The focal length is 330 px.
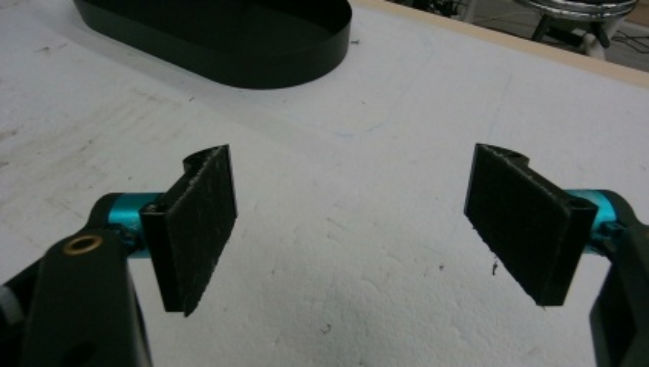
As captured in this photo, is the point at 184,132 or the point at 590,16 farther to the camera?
the point at 590,16

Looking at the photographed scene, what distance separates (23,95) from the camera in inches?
9.87

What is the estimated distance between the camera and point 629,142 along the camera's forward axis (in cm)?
23.5

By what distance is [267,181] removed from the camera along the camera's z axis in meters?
0.204

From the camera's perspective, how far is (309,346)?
14.5cm

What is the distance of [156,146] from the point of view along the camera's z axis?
0.220m

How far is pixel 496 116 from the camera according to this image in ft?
0.821

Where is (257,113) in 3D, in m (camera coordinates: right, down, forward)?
(-0.048, -0.051, 0.244)

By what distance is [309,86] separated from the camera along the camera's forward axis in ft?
0.881

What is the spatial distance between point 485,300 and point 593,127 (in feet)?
0.585

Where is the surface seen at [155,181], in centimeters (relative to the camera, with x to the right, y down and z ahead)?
(-10.2, -0.1, 20.1)

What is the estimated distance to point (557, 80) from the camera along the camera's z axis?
11.20 inches

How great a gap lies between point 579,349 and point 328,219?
0.426ft

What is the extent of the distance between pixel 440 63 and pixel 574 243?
25.9 centimetres

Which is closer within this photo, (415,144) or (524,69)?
(415,144)

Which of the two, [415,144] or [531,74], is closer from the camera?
[415,144]

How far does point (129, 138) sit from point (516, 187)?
0.230 metres

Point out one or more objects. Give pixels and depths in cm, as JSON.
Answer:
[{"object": "tray", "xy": [230, 38], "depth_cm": 31.4}]
